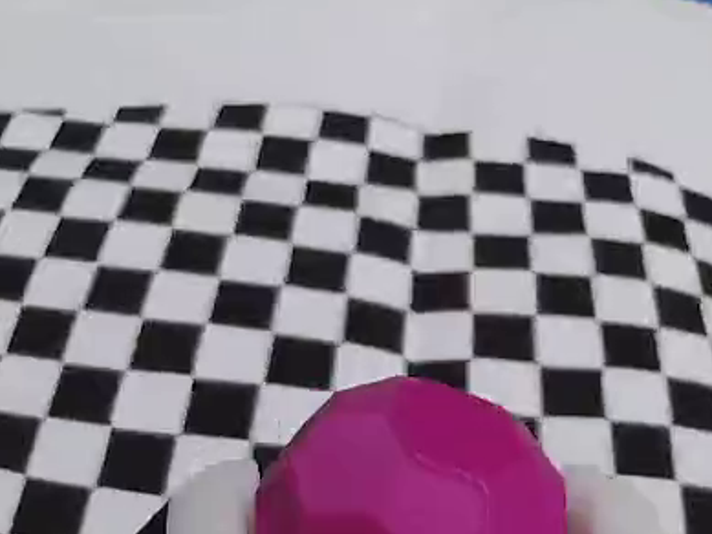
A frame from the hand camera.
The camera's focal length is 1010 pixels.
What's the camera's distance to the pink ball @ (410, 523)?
The camera is 106 millimetres from the pink ball @ (410, 523).

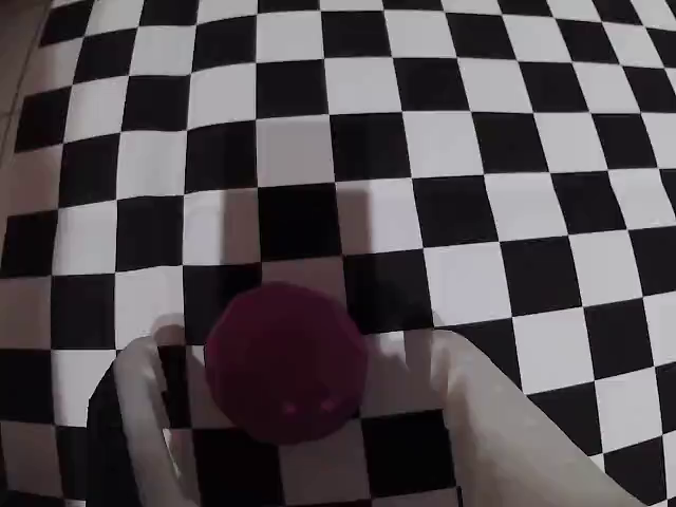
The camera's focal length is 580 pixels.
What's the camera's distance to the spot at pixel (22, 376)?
The camera is 125 millimetres from the spot at pixel (22, 376).

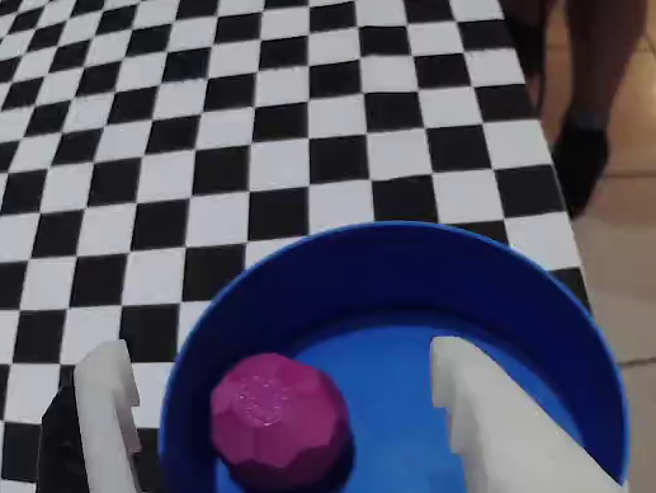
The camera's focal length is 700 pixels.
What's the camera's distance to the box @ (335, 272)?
The camera is 178 millimetres from the box @ (335, 272).

